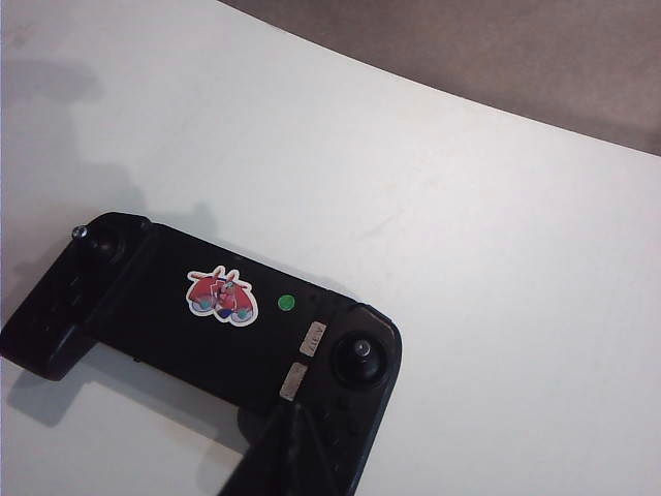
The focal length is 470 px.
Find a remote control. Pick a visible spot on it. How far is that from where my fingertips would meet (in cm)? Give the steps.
Where the fingertips would meet: pixel (292, 429), depth ≈ 9.6 cm
Remote control: pixel (207, 309), depth ≈ 26.7 cm
Forward = object depth − fingertip depth = 26.7 − 9.6 = 17.1 cm
Right of the fingertips ≈ -6.5 cm
Down from the fingertips ≈ -0.1 cm
Distance = √(forward² + right² + down²) = √(17.1² + (-6.5)² + (-0.1)²) = 18.3 cm
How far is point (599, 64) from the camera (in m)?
1.082
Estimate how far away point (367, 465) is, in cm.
26.1
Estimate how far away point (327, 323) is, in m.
0.258
